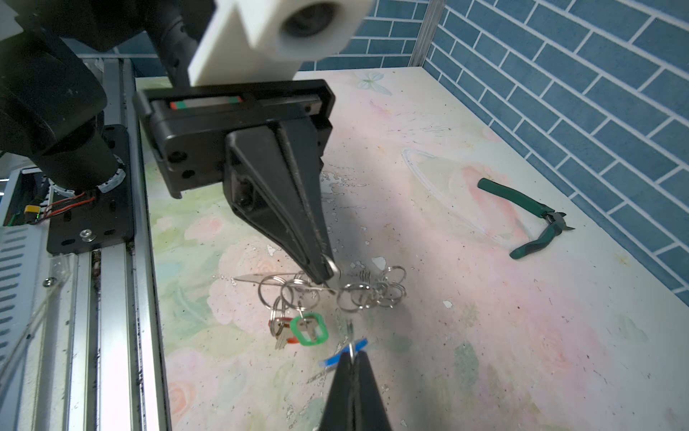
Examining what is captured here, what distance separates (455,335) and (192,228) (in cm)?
34.8

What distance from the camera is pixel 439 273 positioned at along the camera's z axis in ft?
1.116

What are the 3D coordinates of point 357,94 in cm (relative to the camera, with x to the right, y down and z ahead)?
(1.6, -28.4, 56.6)

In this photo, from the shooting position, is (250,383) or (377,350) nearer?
(250,383)

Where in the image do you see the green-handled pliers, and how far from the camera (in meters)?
(522, 200), 0.451 meters

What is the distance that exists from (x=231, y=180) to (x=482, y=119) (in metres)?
0.712

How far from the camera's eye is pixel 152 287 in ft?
0.869

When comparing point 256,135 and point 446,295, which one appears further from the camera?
point 446,295

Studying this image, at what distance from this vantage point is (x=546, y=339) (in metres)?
0.318

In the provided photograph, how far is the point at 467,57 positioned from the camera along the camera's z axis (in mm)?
648

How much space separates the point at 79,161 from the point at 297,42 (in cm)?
33.0

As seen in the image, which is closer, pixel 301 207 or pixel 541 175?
pixel 301 207

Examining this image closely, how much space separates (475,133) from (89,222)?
2.263ft

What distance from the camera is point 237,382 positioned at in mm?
229

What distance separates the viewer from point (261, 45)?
0.074 m

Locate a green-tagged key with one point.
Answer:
(309,329)

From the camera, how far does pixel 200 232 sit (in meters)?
0.304

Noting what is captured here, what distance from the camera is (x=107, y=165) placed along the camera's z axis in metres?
0.292

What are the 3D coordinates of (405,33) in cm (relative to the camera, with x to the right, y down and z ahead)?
(15.9, -51.9, 70.1)
